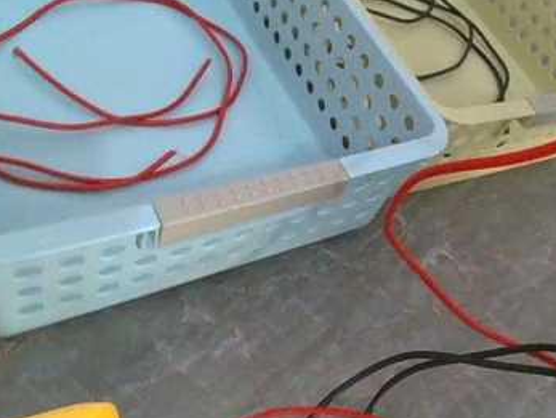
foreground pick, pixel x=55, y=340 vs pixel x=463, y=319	Pixel x=55, y=340
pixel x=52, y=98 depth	13.6 in
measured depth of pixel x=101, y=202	12.4 in
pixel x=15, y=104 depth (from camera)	13.3 in
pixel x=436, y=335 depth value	12.6 in
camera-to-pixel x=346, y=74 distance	13.3 in
